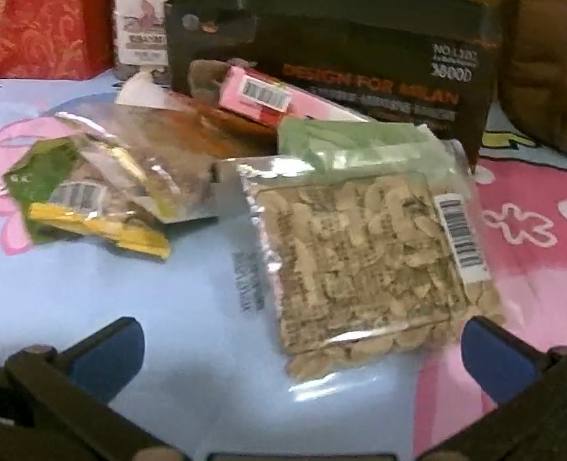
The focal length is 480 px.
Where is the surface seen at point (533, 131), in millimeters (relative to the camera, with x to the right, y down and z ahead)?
(197, -77, 341)

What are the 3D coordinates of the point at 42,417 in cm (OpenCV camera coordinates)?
(-4.0, 3.2, 7.0)

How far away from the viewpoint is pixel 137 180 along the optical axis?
0.604 ft

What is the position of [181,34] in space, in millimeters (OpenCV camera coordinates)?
(-63, -119, 276)

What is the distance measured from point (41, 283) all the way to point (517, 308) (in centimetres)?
20.0

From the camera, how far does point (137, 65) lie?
407 millimetres

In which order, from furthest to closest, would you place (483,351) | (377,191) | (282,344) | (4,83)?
(4,83) > (377,191) > (282,344) > (483,351)

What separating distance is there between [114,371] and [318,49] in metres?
0.21

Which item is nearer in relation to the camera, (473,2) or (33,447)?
(33,447)

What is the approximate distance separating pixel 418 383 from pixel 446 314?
0.088ft

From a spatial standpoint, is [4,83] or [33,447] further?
[4,83]

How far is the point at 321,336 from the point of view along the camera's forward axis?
15.7cm

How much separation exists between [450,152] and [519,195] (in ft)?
0.26

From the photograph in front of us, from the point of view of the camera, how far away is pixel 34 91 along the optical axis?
38.7 centimetres

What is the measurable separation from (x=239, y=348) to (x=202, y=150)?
8.7 cm

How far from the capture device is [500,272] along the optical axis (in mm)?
199

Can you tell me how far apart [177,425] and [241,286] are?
6.5cm

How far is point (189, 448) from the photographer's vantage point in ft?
0.44

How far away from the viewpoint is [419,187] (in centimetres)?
18.5

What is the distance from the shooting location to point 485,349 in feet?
0.37

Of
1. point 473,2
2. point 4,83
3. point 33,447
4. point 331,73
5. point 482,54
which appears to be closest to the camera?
point 33,447

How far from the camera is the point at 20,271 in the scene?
196mm

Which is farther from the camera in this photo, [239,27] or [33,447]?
[239,27]
